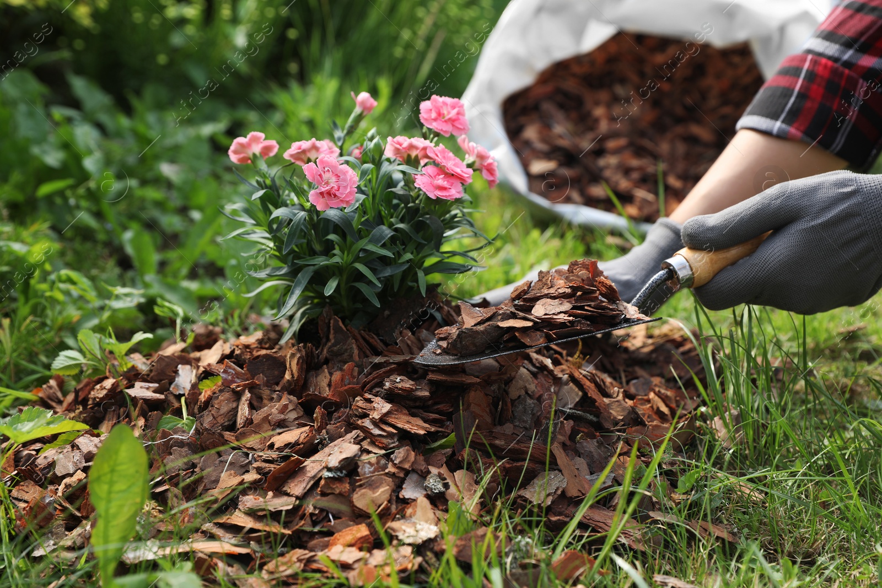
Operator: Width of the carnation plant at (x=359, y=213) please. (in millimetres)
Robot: 179mm
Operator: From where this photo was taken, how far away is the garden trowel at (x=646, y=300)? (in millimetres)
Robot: 583mm
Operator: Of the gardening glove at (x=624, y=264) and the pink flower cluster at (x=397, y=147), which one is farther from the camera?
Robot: the gardening glove
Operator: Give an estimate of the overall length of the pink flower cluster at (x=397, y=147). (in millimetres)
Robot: 173mm
